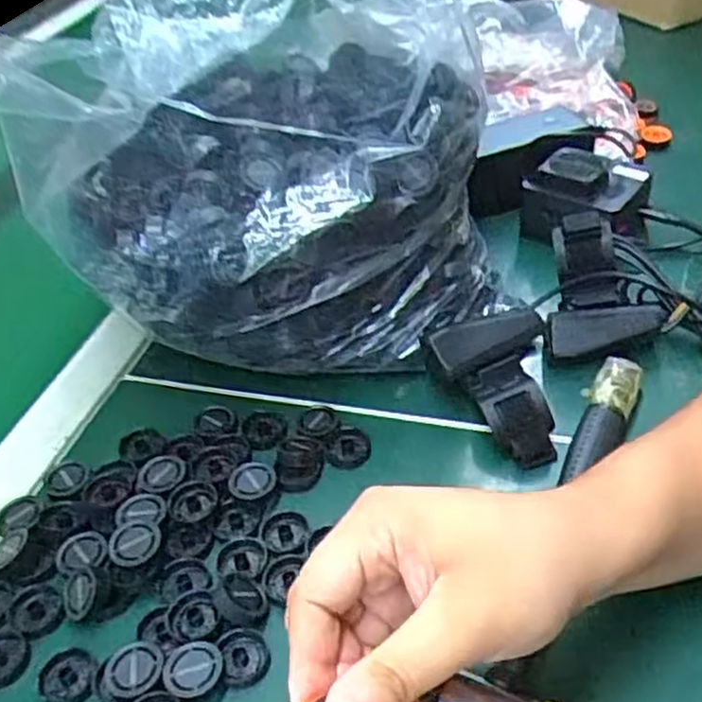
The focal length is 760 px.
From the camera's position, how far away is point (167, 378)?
0.50m

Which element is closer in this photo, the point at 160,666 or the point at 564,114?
the point at 160,666

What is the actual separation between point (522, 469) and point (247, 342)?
0.17m

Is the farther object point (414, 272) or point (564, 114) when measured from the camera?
point (564, 114)

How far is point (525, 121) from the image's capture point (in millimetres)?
600

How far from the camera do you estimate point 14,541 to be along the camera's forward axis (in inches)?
15.56

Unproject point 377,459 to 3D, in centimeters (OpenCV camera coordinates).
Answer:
(1.6, 6.2, 42.9)

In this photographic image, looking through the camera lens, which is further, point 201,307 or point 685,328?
point 685,328

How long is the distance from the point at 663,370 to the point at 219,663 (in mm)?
311

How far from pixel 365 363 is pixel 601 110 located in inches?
13.68

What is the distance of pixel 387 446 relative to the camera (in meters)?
0.43

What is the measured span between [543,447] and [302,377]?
0.15 metres

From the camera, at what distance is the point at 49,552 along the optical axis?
391 mm

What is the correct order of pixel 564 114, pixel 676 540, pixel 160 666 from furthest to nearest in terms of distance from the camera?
pixel 564 114 → pixel 160 666 → pixel 676 540

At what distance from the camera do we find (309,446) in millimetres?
427

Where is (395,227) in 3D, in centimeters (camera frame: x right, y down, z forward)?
(2.4, -6.6, 40.7)

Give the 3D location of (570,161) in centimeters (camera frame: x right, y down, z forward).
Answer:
(16.0, -13.8, 54.8)

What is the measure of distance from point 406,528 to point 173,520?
0.570 feet

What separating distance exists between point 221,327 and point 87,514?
0.12 meters

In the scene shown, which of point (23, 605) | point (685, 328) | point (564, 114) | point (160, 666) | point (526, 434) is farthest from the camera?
point (564, 114)

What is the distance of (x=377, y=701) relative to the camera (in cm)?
23.5

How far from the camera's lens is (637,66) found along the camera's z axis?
0.89 metres

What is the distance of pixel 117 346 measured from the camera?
0.46 m
